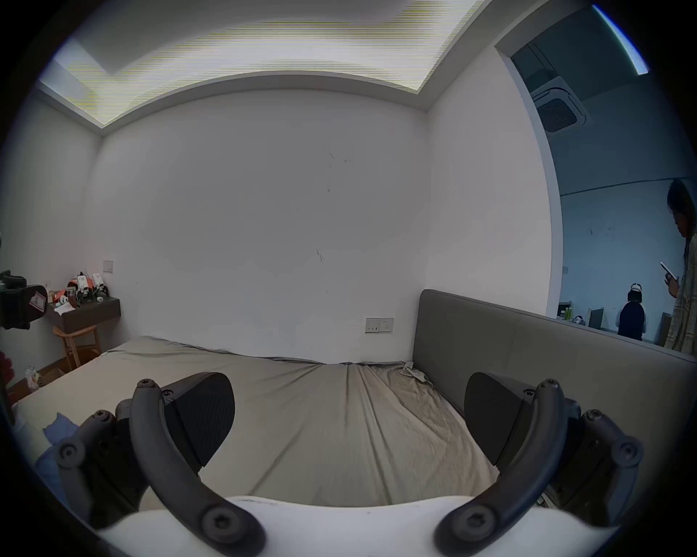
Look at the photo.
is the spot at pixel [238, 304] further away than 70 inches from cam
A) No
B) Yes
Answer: A
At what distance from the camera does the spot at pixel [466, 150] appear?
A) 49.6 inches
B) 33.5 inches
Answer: B
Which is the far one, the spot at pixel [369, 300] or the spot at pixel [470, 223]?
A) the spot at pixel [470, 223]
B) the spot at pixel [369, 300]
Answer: B
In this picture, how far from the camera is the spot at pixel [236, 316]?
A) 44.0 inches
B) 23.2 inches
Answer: A
